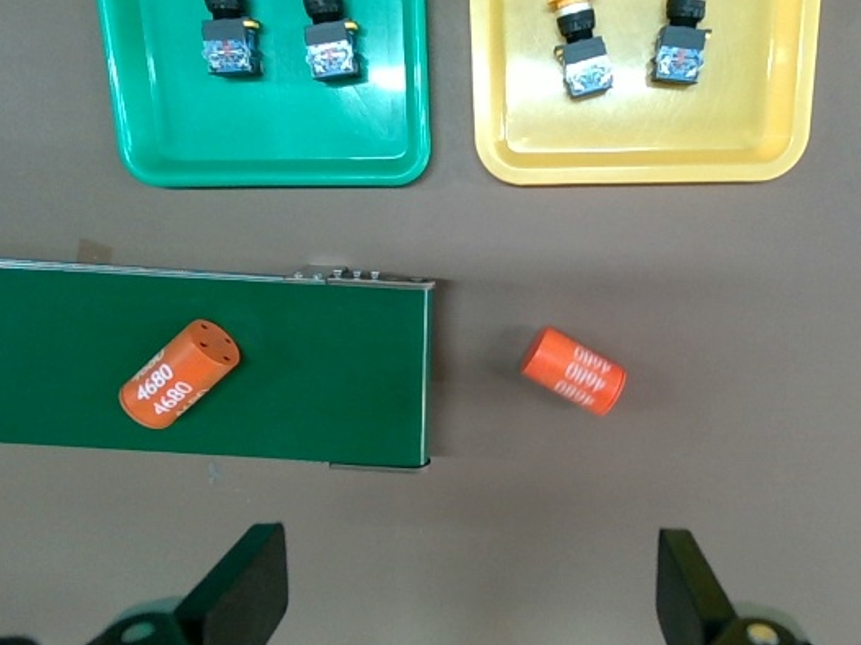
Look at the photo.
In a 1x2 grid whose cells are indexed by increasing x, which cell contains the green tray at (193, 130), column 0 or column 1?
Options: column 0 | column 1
column 0
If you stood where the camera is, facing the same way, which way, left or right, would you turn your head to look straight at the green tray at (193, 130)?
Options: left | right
left
